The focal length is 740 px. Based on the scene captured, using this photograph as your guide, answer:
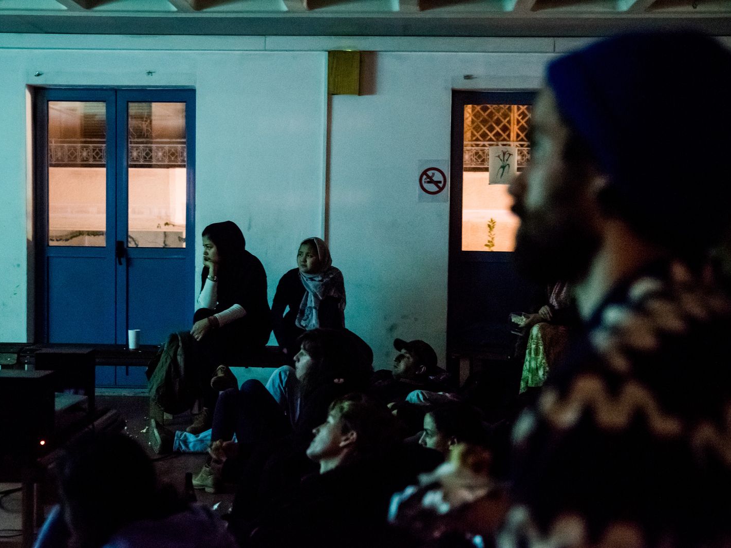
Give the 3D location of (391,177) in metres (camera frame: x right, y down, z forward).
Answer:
(0.22, -0.80, 6.15)

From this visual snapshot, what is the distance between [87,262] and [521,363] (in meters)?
3.79

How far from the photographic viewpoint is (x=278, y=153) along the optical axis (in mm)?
6197

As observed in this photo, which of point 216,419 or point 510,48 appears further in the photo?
point 510,48

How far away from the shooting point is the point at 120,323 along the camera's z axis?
21.1 ft

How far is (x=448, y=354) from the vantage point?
6.27 metres

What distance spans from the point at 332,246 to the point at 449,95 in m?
1.59

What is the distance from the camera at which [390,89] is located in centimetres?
611

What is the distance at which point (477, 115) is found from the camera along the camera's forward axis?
6.22 meters

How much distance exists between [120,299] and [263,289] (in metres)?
1.71

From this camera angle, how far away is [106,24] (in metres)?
5.93

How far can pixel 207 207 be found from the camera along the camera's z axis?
6.22m

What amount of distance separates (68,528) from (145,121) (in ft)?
15.8

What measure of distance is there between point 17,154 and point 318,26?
2763mm

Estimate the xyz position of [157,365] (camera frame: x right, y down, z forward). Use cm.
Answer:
(-137, 60, 486)

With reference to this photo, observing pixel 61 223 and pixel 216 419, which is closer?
pixel 216 419

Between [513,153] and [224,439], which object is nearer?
[224,439]

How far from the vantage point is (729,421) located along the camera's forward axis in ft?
2.39

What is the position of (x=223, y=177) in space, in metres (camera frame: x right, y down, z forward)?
(-1.19, -0.81, 6.20)

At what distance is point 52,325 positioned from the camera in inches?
254

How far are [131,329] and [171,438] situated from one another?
199 cm
